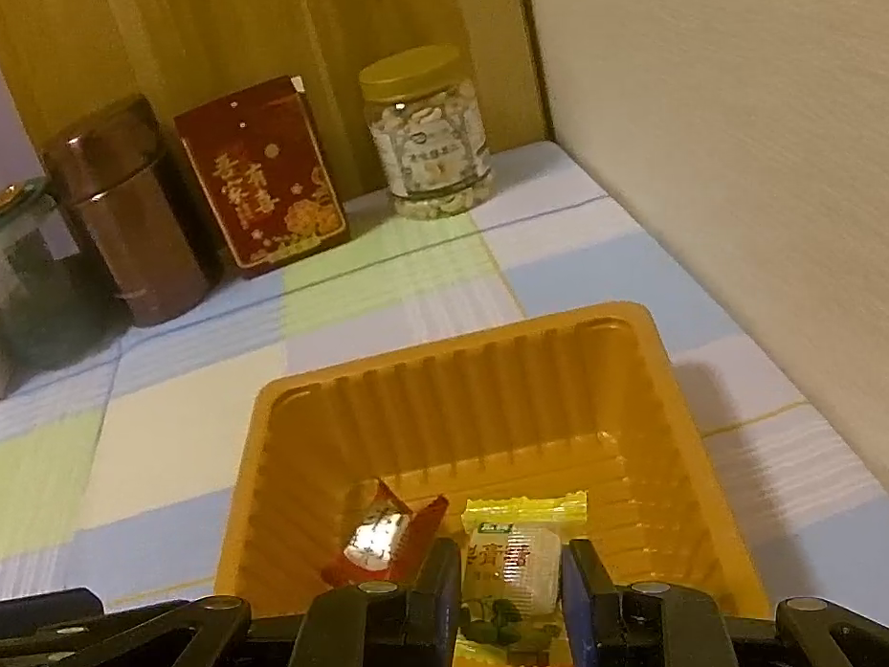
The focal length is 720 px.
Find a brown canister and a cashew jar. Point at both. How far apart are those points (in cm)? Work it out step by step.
Brown canister: pixel (130, 211), depth ≈ 53.8 cm
Cashew jar: pixel (429, 135), depth ≈ 57.1 cm
Gap in the image plane ≈ 26.2 cm
Depth gap = 57.1 − 53.8 = 3.3 cm
Straight-line distance = √(gap in the image plane² + depth gap²) = √(26.2² + 3.3²) = 26.4 cm
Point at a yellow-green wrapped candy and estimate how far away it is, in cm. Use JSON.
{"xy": [518, 566], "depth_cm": 13.8}
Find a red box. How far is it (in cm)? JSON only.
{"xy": [264, 188], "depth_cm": 56.8}
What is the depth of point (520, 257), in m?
0.545
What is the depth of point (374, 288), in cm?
55.5
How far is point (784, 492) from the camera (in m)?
0.334
